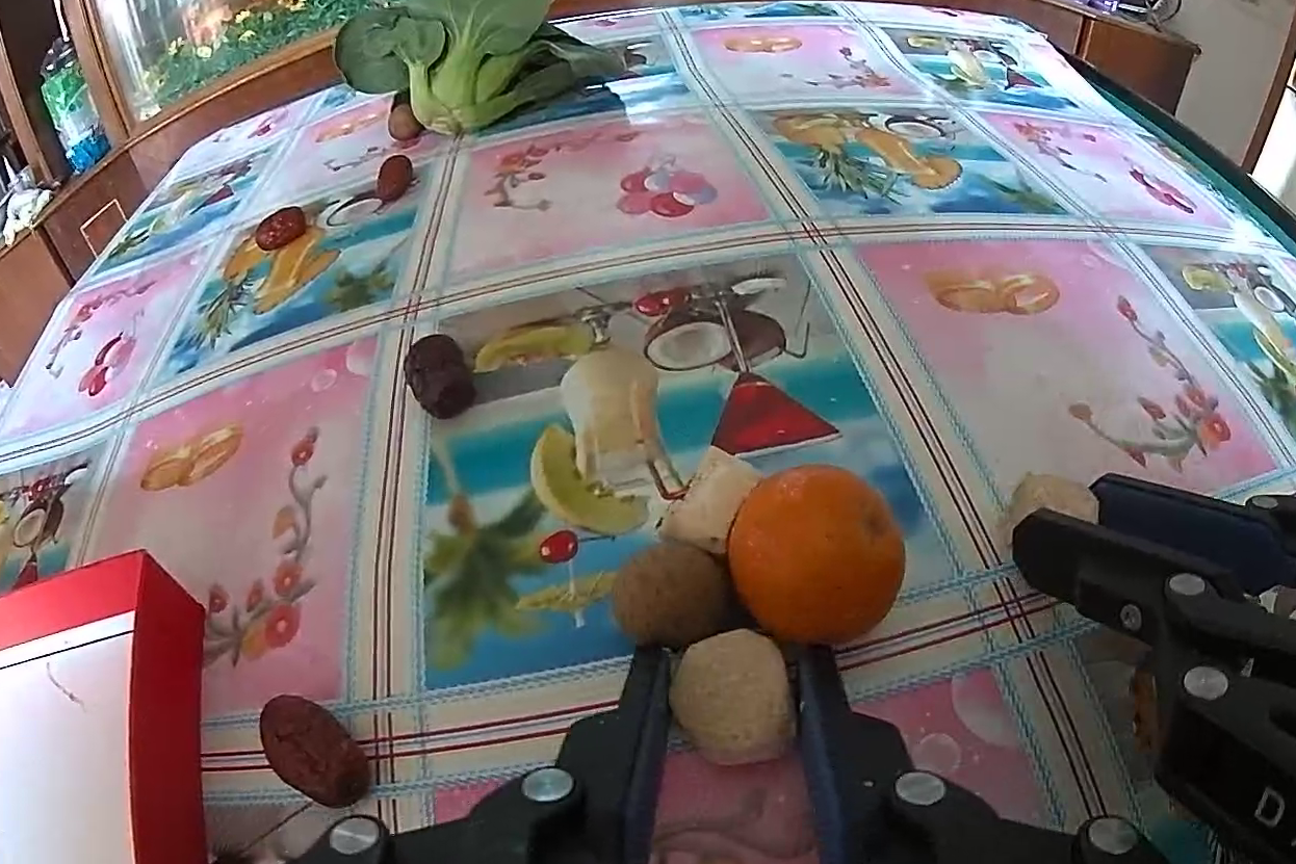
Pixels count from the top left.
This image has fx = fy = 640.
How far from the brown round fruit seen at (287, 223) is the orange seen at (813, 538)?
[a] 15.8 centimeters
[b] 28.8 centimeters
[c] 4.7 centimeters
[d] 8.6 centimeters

b

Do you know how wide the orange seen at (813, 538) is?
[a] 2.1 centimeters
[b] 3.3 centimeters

b

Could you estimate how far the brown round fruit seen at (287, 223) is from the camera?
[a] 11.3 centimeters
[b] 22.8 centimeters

b

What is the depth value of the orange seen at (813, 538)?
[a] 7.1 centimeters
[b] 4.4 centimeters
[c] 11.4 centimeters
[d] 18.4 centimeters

c

